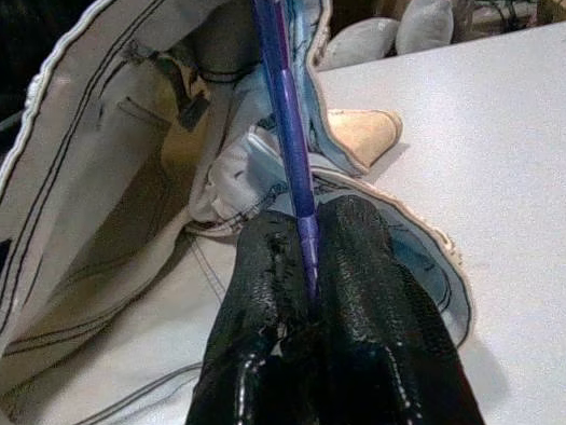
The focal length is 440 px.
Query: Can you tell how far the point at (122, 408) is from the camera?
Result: 25.5cm
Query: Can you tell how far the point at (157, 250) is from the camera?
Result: 31.9cm
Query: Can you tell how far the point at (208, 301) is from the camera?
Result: 29.3cm
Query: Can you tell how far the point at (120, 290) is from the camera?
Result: 30.5cm
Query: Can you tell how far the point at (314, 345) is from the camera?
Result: 6.5cm
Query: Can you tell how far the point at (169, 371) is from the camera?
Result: 26.3cm
